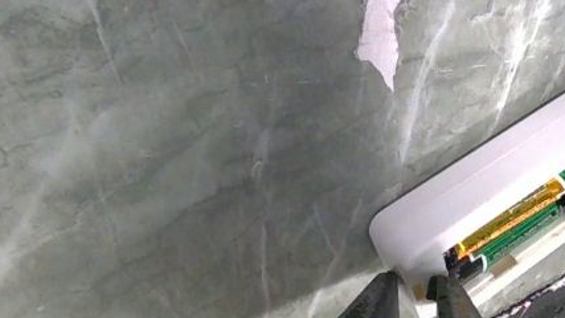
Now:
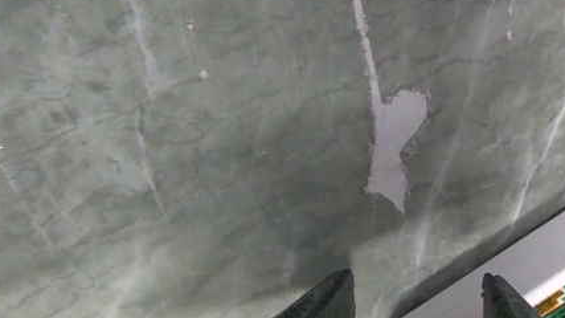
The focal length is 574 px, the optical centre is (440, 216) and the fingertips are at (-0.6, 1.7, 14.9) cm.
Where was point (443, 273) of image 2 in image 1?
[426, 172]
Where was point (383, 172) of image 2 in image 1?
[375, 34]
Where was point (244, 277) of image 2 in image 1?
[207, 164]
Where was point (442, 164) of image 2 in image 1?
[436, 32]
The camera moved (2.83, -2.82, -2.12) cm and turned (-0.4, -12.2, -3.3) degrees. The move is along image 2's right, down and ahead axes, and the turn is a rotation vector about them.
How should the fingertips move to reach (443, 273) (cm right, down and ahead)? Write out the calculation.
Match in image 1: (426, 172)
Lens distortion: small
With the camera's turn undone = (426, 172) rotated by (0.4, 12.2, 3.3) degrees = (552, 170)
Shift in x = 552 - 443 = 109 px
Pixels from centre = 552 - 440 = 112 px
Depth = (focal length · move right - pixels from centre · move ahead) / shift = (574 · 2.83 - 112 · (-2.12)) / 109 = (1624.42 - (-237.44)) / 109 = 1861.86 / 109 = 17.1 cm
Right of the camera = (x - centre x) · depth / focal length = (443 - 440) · 17.1 / 574 = 0.1 cm
Down from the camera = (y - centre y) · depth / focal length = (273 - 216) · 17.1 / 574 = 1.7 cm
From the fingertips = (right, down, depth) - fingertips = (0.1, 1.7, 17.1) - (-0.6, 1.7, 14.9) = (0.7, 0.0, 2.2) cm
Between the fingers? maybe
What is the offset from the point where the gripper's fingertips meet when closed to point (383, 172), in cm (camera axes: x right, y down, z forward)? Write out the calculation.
Match in image 1: (375, 34)
Lens distortion: small
With the camera's turn undone = (375, 34) rotated by (0.4, 12.2, 3.3) degrees = (508, 30)
Shift in y = 30 - 172 = -142 px
Pixels from centre = 30 - 216 = -186 px
Depth = (focal length · move down - pixels from centre · move ahead) / shift = (574 · (-2.82) - (-186) · (-2.12)) / (-142) = (-1618.68 - 394.32) / (-142) = -2013 / (-142) = 14.2 cm
Right of the camera = (x - centre x) · depth / focal length = (383 - 440) · 14.2 / 574 = -1.4 cm
Down from the camera = (y - centre y) · depth / focal length = (172 - 216) · 14.2 / 574 = -1.1 cm
From the fingertips = (right, down, depth) - fingertips = (-1.4, -1.1, 14.2) - (-0.6, 1.7, 14.9) = (-0.8, -2.8, -0.7) cm
Between the fingers? no
